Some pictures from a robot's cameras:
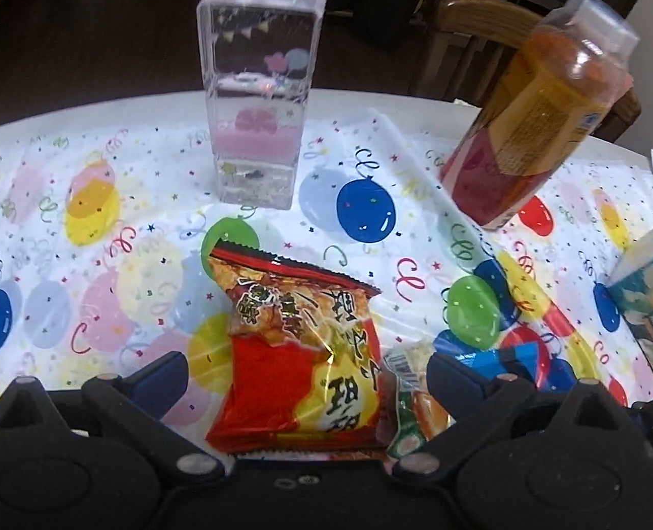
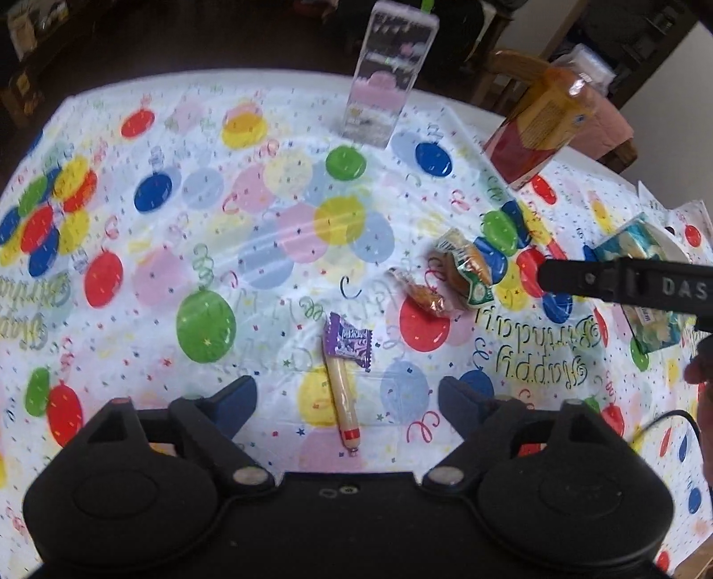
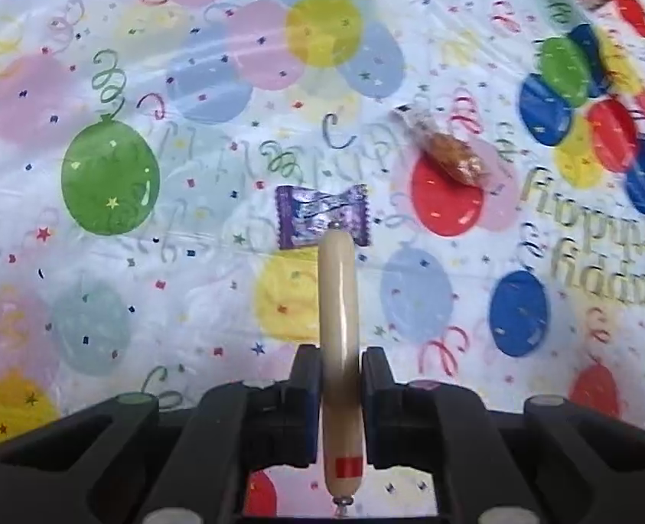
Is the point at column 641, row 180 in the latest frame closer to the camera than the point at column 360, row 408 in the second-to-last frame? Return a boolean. false
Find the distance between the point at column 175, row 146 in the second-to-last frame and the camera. 0.266 m
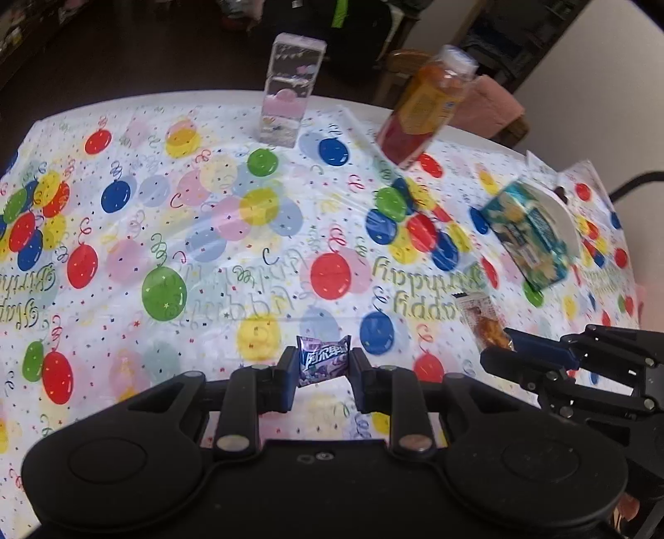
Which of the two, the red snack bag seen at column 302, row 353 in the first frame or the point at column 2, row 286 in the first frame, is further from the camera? the point at column 2, row 286 in the first frame
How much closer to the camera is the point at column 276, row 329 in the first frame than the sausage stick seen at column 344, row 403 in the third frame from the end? 0.066 m
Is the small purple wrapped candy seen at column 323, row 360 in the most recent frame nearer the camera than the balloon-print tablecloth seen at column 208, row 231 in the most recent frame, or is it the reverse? the small purple wrapped candy
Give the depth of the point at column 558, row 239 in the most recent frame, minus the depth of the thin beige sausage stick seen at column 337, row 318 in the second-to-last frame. 0.191 m
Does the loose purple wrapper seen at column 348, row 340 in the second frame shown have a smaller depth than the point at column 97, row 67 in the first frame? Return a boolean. true
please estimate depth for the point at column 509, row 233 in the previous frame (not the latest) 0.294 m
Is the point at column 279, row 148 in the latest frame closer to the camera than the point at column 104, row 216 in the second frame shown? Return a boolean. false
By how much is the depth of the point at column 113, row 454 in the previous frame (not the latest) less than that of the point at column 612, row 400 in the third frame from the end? 0.173 m
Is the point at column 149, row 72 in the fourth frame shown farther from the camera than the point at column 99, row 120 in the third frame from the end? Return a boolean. true
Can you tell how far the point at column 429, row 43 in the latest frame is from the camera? 1.513 m
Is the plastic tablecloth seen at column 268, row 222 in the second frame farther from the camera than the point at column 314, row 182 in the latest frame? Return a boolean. false
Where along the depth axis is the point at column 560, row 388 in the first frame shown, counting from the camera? 0.223 m
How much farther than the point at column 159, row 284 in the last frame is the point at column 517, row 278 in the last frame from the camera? 0.134 m
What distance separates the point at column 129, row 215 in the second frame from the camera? 0.236 m
